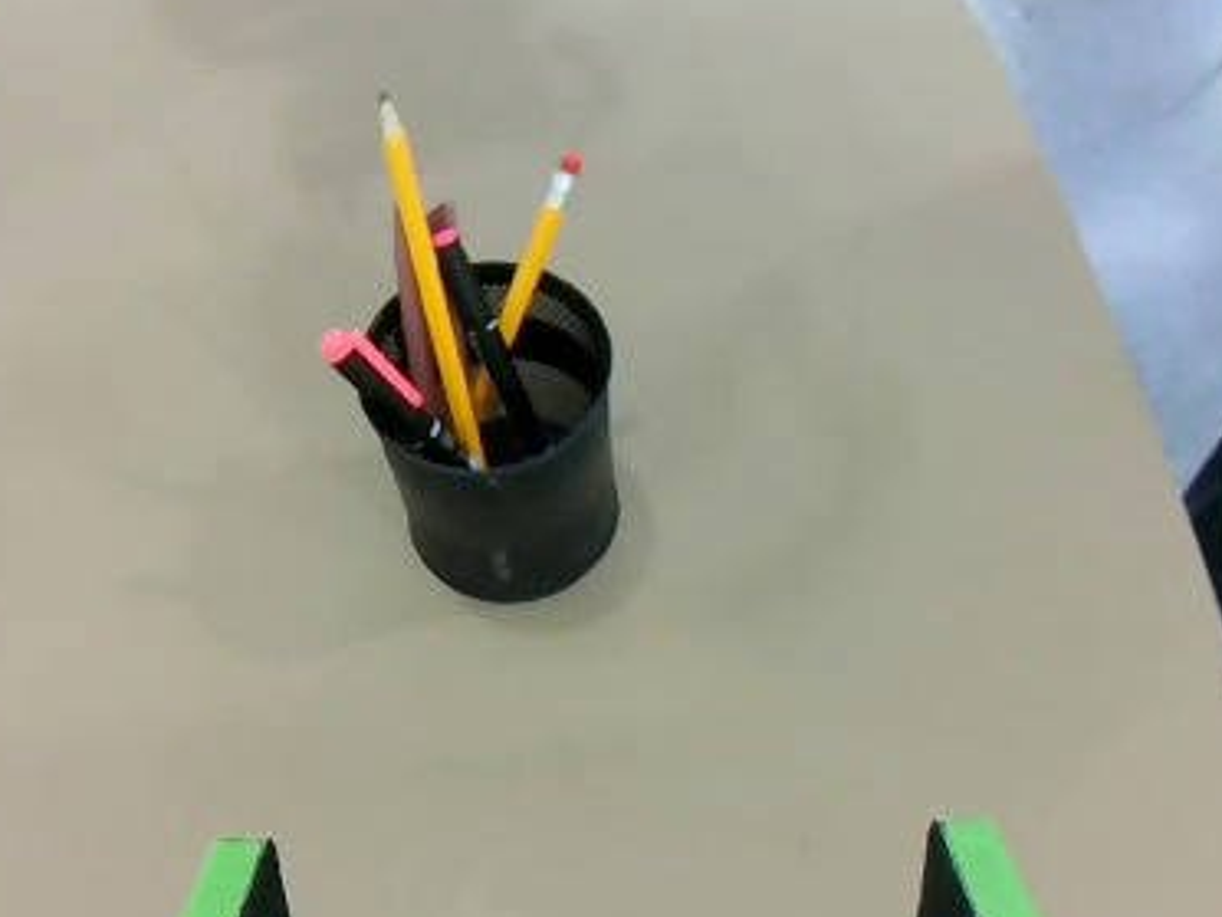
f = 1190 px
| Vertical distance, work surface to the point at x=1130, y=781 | 0.0 cm |
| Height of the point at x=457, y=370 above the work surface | 9.3 cm |
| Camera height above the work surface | 40.7 cm |
